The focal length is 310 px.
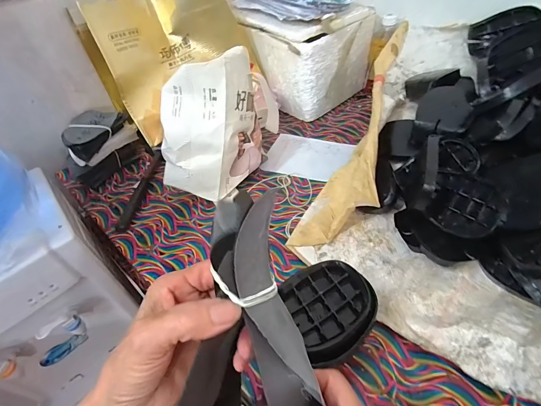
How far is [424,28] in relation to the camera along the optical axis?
702mm

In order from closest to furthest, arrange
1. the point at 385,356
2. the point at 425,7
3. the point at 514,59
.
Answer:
the point at 385,356 → the point at 514,59 → the point at 425,7

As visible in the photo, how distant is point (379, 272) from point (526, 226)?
0.189m

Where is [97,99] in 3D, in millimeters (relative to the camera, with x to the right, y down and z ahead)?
(-408, -244, 726)

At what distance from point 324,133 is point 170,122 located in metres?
0.364

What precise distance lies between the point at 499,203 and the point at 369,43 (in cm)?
52.9

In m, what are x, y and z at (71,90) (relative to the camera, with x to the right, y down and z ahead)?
(-0.440, -0.250, 0.682)

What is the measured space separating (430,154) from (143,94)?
1.905 feet

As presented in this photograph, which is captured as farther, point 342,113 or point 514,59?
point 342,113

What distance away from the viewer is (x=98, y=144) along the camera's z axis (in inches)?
25.19

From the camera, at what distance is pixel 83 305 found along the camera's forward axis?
592 millimetres

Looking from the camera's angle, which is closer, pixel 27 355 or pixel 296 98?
pixel 27 355

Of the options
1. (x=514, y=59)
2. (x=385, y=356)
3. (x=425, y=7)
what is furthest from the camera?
(x=425, y=7)

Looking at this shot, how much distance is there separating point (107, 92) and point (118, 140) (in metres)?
0.140

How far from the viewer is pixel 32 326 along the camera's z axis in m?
0.513

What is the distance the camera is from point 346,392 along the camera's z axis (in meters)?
0.209

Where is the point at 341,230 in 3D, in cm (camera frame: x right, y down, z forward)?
(11.8, 4.5, 51.4)

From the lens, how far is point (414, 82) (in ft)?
1.973

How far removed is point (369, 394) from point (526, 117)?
452 millimetres

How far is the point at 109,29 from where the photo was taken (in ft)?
1.984

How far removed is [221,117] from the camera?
1.690 ft

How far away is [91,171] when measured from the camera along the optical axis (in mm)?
664
